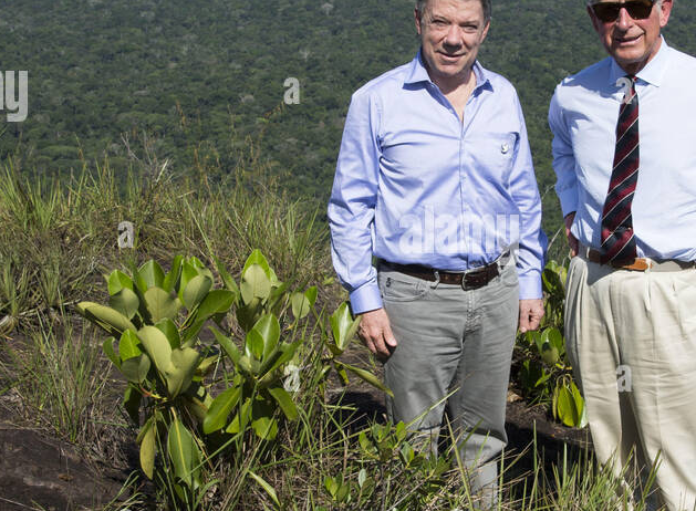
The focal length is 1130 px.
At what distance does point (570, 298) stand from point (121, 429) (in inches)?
55.9

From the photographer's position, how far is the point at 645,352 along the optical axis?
275cm

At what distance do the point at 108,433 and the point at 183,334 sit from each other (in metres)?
0.85

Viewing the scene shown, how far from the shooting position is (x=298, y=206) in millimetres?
5370

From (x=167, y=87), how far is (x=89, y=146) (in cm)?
1278

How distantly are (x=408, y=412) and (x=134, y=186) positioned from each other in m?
2.82

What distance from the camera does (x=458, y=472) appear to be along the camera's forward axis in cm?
291

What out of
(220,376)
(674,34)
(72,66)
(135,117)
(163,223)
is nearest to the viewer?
(220,376)

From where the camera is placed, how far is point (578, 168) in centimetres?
287

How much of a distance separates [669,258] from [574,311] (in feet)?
0.96

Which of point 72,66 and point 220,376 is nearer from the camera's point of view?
point 220,376

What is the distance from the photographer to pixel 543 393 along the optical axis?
14.0 ft

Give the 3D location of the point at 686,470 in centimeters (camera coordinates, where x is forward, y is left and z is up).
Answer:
(278, -85, -54)

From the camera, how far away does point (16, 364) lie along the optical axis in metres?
3.79

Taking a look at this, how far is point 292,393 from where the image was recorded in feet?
10.0

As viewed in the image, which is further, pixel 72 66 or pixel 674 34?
pixel 674 34

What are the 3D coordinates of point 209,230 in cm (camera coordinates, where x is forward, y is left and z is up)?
(521, 62, 11)

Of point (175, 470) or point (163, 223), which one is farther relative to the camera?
point (163, 223)

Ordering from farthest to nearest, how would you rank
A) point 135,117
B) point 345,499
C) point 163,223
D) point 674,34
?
point 674,34
point 135,117
point 163,223
point 345,499

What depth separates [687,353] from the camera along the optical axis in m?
2.73

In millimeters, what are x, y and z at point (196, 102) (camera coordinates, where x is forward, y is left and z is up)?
(38686, 5009, 5103)

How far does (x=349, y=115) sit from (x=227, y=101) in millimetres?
35254

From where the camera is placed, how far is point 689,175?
2.71 metres
